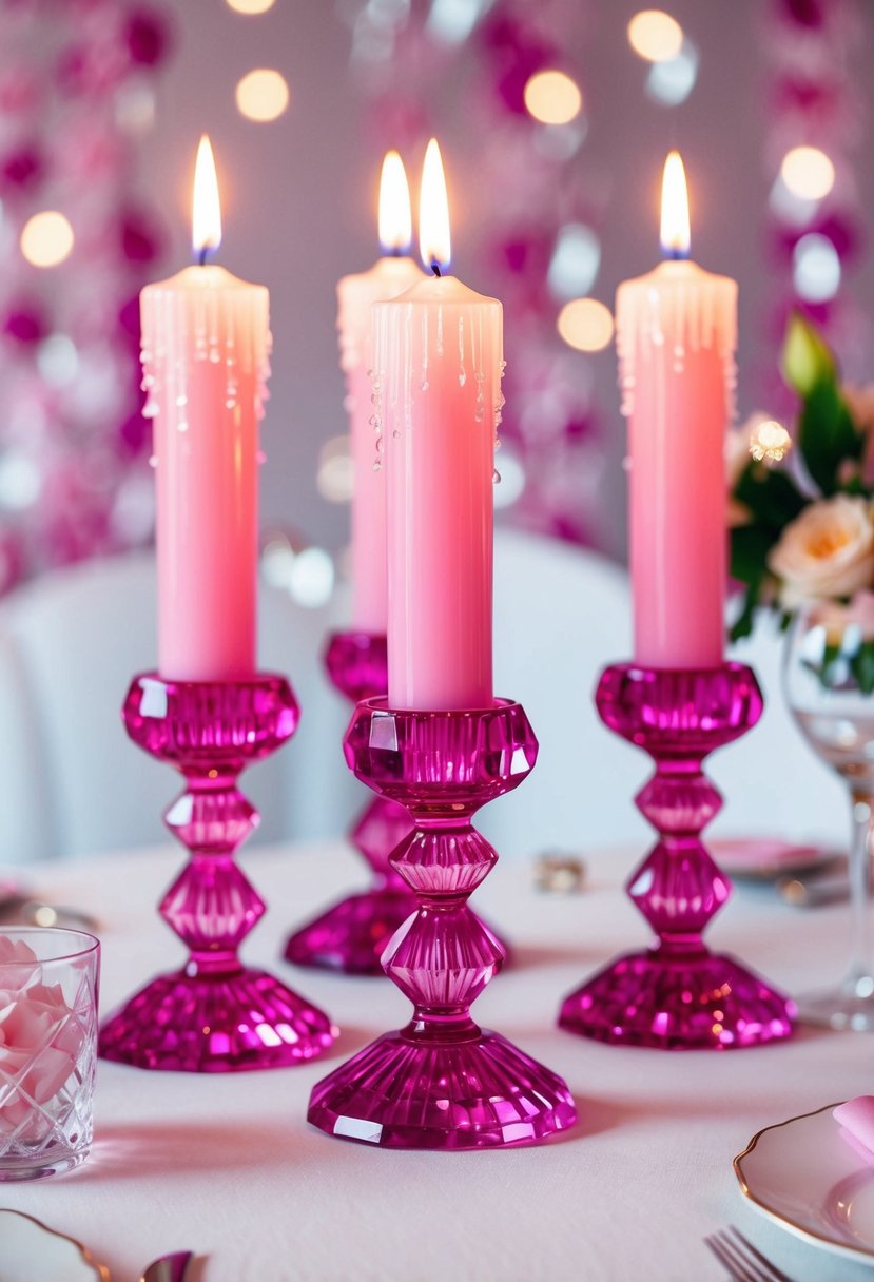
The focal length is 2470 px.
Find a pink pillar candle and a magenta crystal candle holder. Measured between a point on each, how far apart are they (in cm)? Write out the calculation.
Pink pillar candle: at (206, 466), depth ≈ 75.2 cm
Magenta crystal candle holder: at (444, 945), depth ≈ 67.0 cm
Difference across the image ≈ 15.4 cm
Depth difference = 75.2 - 67.0 = 8.2 cm
Distance = √(difference across the image² + depth difference²) = √(15.4² + 8.2²) = 17.4 cm
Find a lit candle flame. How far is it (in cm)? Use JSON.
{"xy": [433, 212], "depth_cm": 67.3}
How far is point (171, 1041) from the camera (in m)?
0.739
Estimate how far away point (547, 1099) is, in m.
0.676
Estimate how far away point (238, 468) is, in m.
0.758
